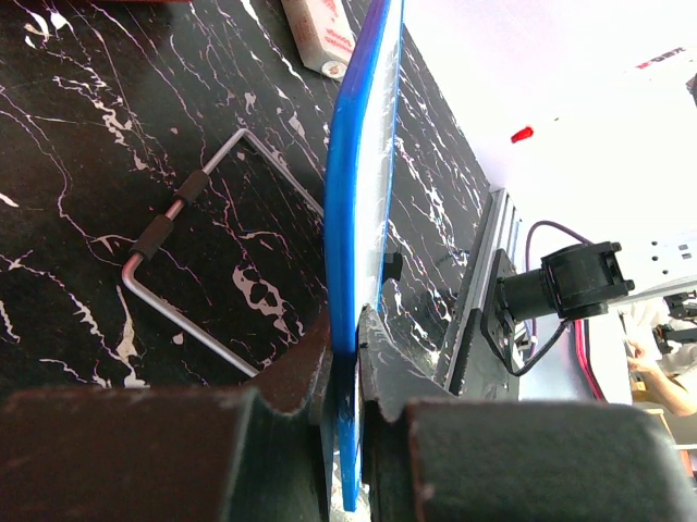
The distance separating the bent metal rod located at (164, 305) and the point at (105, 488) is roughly 0.200 m.
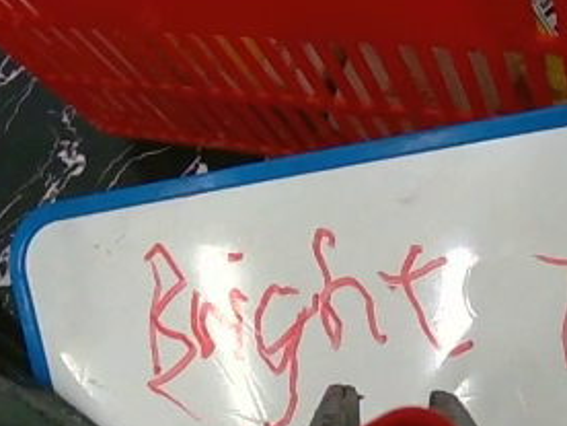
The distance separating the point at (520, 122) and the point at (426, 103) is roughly 0.131 m.
